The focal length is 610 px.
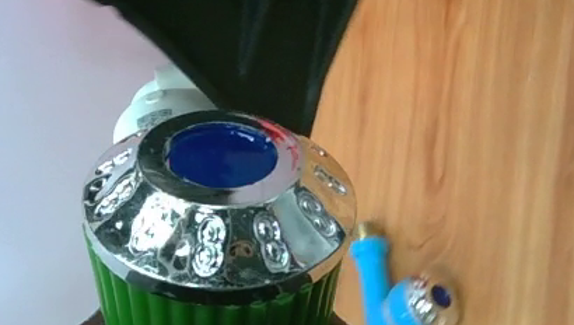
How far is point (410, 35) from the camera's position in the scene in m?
0.463

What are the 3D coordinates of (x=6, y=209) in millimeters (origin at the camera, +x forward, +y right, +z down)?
(602, -293, 48)

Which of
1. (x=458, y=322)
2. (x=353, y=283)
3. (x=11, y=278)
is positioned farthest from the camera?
(x=11, y=278)

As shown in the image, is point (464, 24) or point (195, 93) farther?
point (464, 24)

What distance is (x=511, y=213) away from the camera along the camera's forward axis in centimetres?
36.8

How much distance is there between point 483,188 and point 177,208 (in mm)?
339

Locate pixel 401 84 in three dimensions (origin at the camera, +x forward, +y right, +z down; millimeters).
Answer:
(462, 82, -56)

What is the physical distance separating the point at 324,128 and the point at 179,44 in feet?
1.298

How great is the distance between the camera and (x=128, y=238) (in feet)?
0.245

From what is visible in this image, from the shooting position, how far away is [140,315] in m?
0.078

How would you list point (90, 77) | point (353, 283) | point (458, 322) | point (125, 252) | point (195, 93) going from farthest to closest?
point (90, 77) → point (353, 283) → point (458, 322) → point (195, 93) → point (125, 252)

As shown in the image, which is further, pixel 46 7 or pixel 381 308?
pixel 46 7

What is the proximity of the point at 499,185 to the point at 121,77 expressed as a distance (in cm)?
45.3

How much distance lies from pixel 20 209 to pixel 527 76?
49.1cm

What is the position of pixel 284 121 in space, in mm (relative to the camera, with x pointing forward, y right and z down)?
(170, -1, -11)

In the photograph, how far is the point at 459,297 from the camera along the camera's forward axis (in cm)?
38.4

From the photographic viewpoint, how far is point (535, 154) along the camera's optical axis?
1.193 feet

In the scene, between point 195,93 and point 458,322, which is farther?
point 458,322

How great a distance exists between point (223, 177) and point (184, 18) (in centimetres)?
6.8

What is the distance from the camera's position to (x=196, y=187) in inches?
3.07

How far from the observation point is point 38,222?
24.44 inches

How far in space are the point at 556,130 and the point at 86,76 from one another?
19.11 inches

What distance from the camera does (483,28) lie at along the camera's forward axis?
41.2 centimetres
